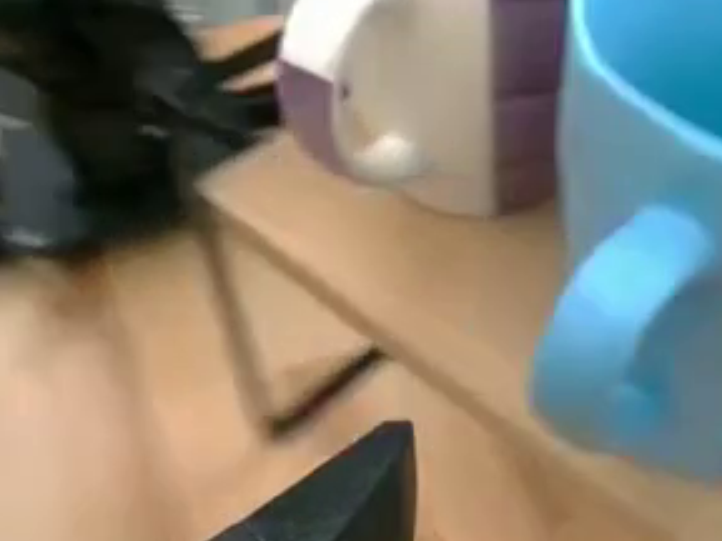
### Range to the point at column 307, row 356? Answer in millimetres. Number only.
397

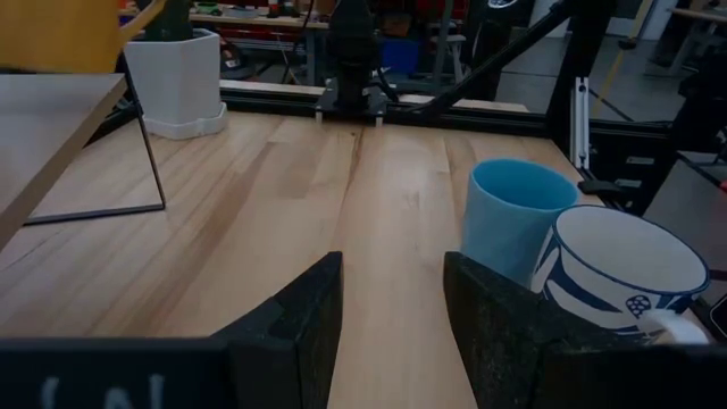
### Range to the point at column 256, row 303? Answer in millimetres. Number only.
308

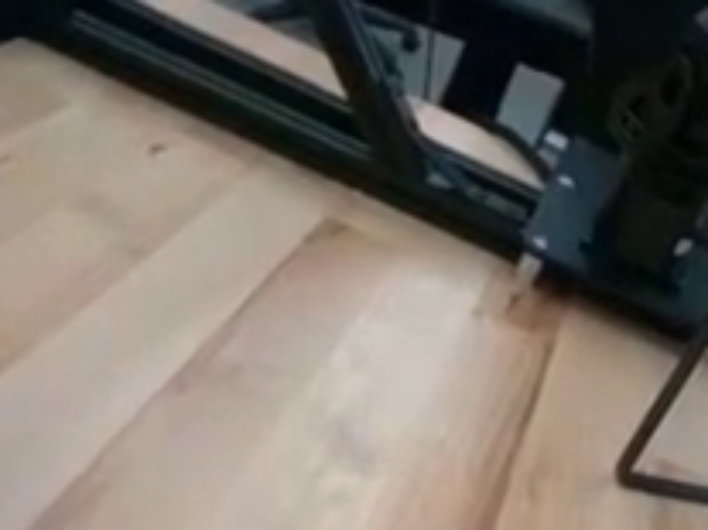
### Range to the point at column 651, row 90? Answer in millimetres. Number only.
579

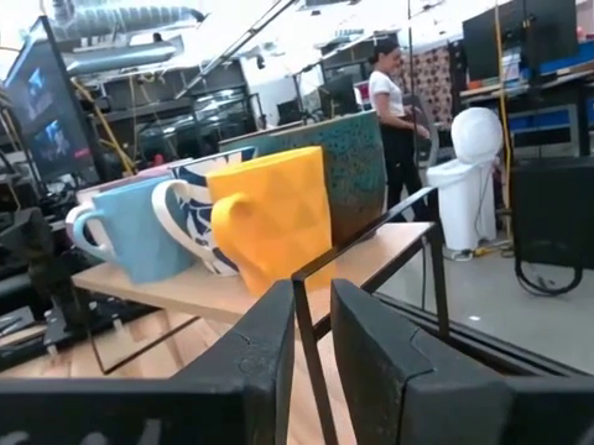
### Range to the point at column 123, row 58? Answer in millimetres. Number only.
4666

